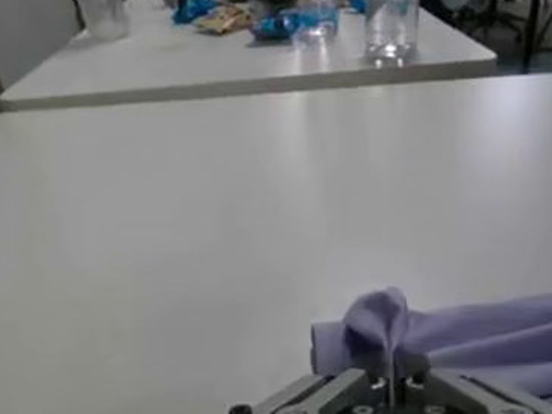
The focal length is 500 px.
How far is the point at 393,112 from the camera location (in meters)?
0.47

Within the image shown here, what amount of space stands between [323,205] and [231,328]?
0.12 metres

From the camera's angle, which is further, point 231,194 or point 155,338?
point 231,194

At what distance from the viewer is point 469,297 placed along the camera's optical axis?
25.4 cm

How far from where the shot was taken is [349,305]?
0.26m

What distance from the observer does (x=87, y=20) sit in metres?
0.82

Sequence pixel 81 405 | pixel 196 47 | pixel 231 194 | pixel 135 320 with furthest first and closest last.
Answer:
pixel 196 47, pixel 231 194, pixel 135 320, pixel 81 405

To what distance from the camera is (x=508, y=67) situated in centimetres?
295.8

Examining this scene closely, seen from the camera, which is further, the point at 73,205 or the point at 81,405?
the point at 73,205

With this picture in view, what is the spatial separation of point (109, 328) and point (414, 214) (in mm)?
195

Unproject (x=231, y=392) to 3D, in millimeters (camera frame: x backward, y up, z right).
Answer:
(-225, -83, -19)

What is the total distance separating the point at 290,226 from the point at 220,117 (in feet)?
0.68

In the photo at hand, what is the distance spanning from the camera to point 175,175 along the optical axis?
0.41 meters

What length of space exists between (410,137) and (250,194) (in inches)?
6.04

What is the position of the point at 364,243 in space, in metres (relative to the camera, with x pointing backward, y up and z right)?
(-0.308, -0.023, 0.056)

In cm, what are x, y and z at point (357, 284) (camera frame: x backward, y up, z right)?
(-27.5, -4.3, 4.6)

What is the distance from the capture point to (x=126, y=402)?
229 mm

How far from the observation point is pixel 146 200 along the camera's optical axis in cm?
38.1

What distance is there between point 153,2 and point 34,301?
35.81 inches

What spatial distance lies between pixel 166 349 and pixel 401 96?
364 millimetres

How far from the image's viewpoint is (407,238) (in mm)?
305

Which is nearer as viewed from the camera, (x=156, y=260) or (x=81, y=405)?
(x=81, y=405)

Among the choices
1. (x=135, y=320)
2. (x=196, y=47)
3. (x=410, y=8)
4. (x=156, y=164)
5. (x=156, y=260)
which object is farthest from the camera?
(x=196, y=47)
